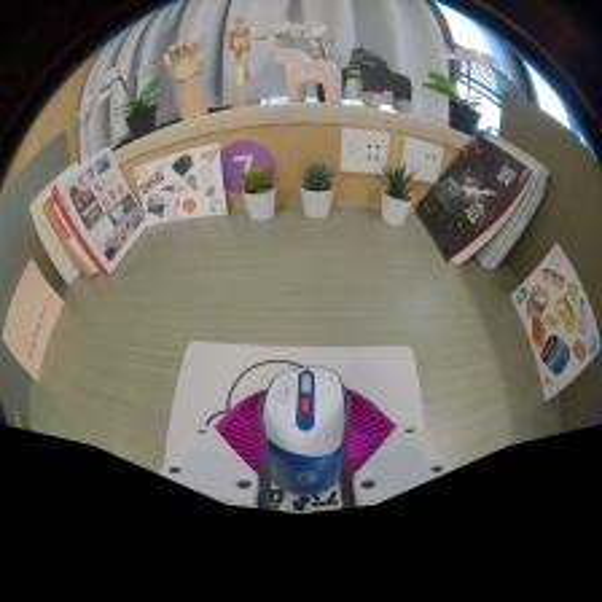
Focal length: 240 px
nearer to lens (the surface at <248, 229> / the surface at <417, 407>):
surface at <417, 407>
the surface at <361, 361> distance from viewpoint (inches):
9
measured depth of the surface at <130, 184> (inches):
15
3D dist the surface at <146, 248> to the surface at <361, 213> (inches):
17
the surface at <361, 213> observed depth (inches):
17
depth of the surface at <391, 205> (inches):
15
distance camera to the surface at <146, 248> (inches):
15
